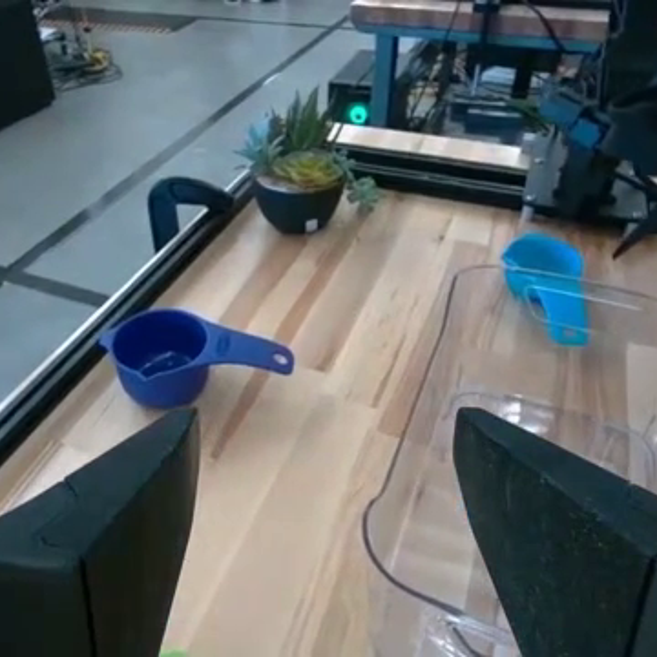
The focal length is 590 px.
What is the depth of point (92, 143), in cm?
320.8
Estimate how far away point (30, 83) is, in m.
3.425
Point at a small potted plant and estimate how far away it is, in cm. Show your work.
Location: (303, 174)
Edge pixels: (268, 117), (329, 216)
Apparent span = sqrt((329 - 268)^2 + (216 - 117)^2) = 116 px
True span: about 12.3 cm
Distance = focal length * true span / apparent span = 590 * 12.3 / 116 = 62.6 cm
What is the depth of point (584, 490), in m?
0.073
